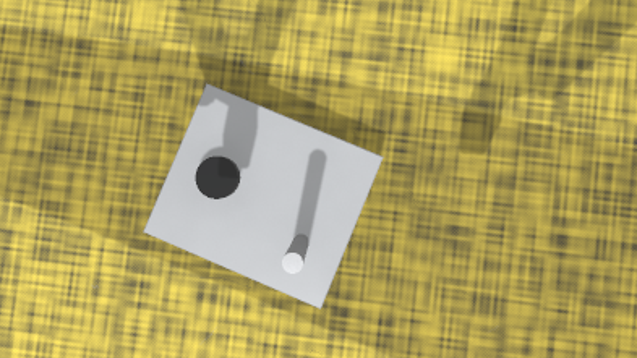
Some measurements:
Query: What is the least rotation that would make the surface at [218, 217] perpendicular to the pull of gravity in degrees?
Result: 0
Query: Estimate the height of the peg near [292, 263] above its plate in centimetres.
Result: 6.5
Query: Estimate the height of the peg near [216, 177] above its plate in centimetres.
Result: 0.8
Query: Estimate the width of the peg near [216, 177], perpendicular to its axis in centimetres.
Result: 1.9
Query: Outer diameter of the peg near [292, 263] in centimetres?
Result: 0.7
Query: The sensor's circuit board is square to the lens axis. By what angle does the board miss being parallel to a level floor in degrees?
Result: 1
